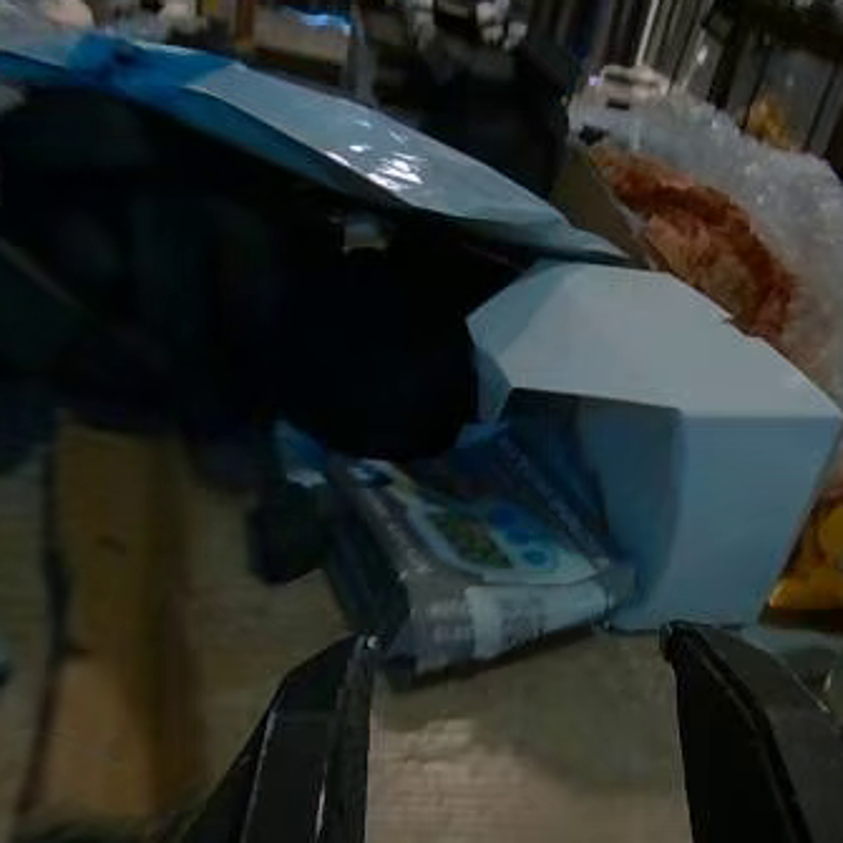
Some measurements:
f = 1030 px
With sorted(objs, key=lambda o: o.x), would the open pale-blue box @ <663, 441> appear before or after a detection at the image's centre column?
Answer: after
If the image were cropped to keep only x >= width / 2, would the open pale-blue box @ <663, 441> be cut out?
Answer: no
